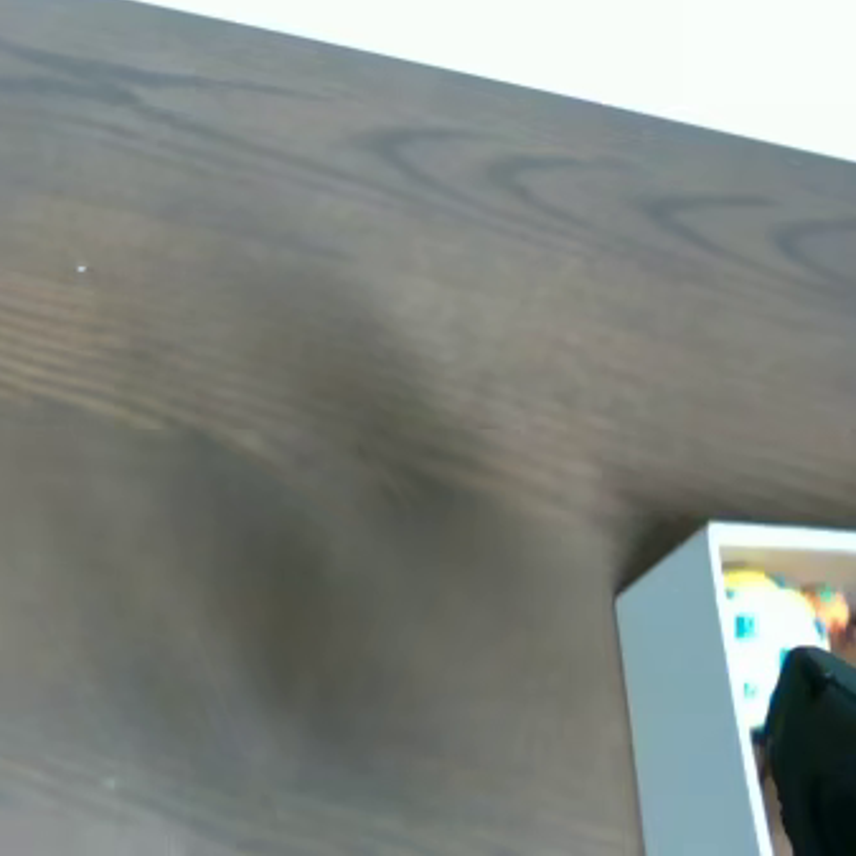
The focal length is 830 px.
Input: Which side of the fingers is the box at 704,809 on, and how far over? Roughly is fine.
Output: 13 centimetres to the right
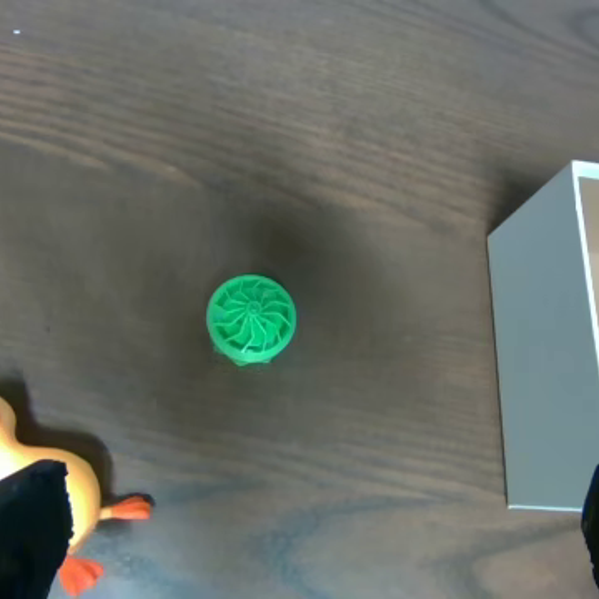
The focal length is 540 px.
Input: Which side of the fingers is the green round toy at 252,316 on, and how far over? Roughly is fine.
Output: 4 centimetres to the left
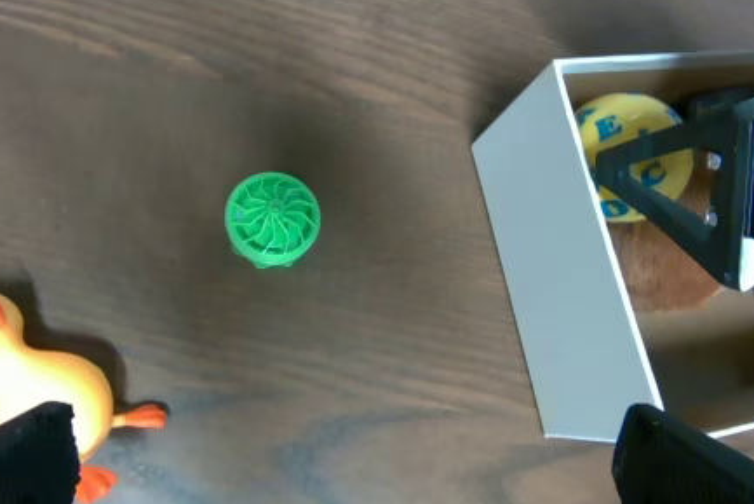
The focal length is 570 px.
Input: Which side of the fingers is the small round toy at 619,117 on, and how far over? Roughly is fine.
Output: 15 centimetres to the right
